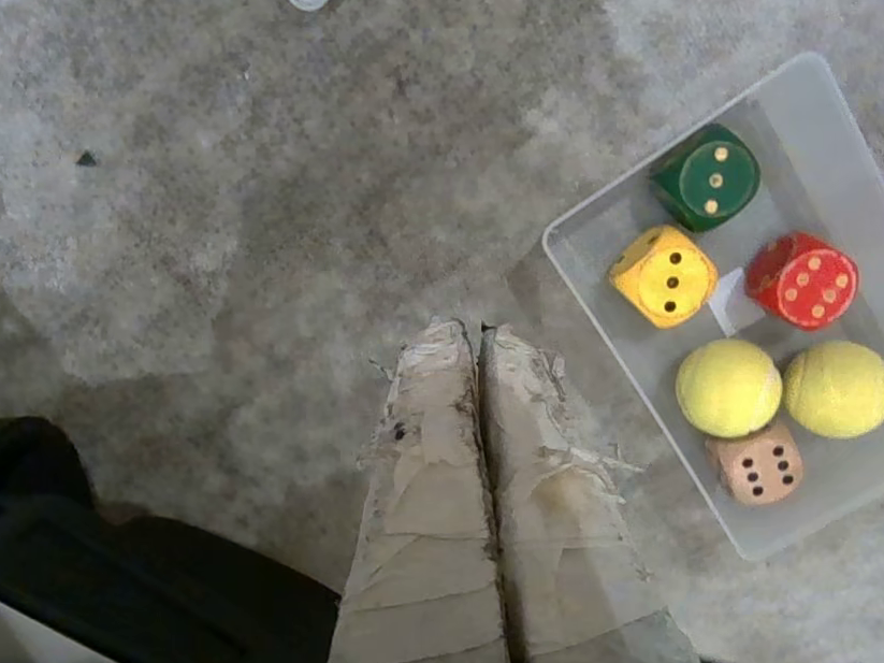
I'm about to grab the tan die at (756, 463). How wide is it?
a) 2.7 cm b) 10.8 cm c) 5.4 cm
c
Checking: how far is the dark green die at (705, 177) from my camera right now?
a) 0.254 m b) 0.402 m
b
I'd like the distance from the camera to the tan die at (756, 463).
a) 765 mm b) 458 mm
b
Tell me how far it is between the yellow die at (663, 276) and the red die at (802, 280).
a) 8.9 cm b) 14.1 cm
a
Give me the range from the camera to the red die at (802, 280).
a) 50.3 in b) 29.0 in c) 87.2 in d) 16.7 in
d
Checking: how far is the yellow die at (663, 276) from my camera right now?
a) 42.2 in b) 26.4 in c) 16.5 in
c
